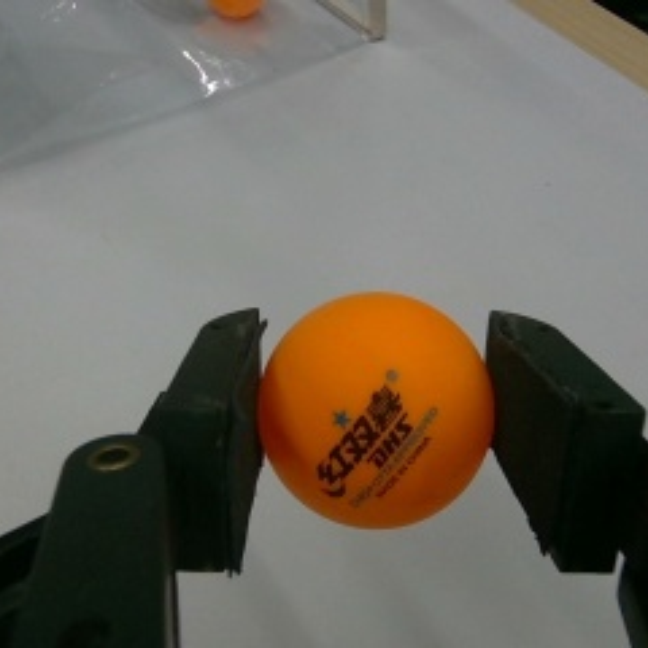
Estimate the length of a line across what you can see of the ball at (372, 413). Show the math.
Physical span ≈ 3.5 cm
Endpoints: (293, 493), (457, 329)
Span in the image = sqrt((457 - 293)^2 + (493 - 329)^2) = 232 px
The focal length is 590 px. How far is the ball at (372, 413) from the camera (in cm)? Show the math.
Distance = focal length * physical span / span in the image = 590 * 3.5 / 232 = 8.9 cm
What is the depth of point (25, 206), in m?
0.241
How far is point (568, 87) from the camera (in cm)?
32.2
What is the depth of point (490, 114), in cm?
30.3
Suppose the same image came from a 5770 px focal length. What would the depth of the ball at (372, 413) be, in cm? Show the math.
Distance = focal length * physical span / span in the image = 5770 * 3.5 / 232 = 87.0 cm
